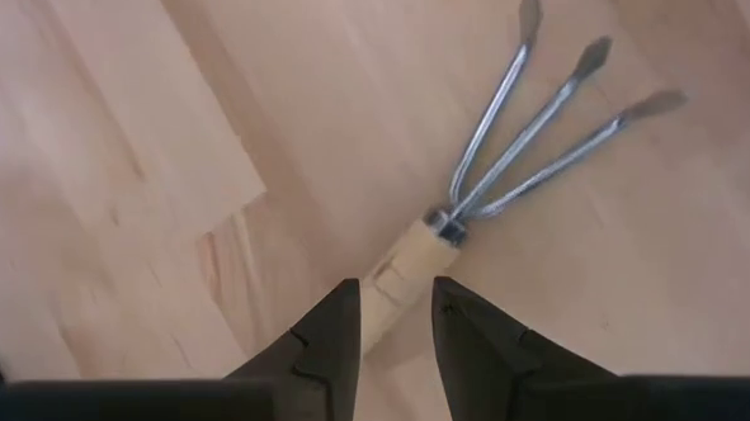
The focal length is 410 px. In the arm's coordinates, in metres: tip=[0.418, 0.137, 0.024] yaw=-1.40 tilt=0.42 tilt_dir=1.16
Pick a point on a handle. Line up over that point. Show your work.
Handle: pixel (394, 279)
Where the gripper would land: (412, 280)
Error right in the image ≈ -0.006 m
Error up in the image ≈ 0.000 m
Image right, in the arm's axes = (cos(yaw), sin(yaw)) = (cos(-1.40), sin(-1.40)) = (0.170, -0.985)
Image up, in the arm's axes = (-sin(yaw), cos(yaw)) = (0.985, 0.170)
Move = error right × image right + error up × image up = -0.006 × (0.170, -0.985) + 0.000 × (0.985, 0.170) = (-0.001, 0.006) m
Target = tip + move = (0.418, 0.137) + (-0.001, 0.006) = (0.417, 0.143) m
Distance to move = √((-0.001)² + 0.006²) = 0.006 m
Lined up before moving (within 0.02 m)? 0.006 < 0.02, so yes
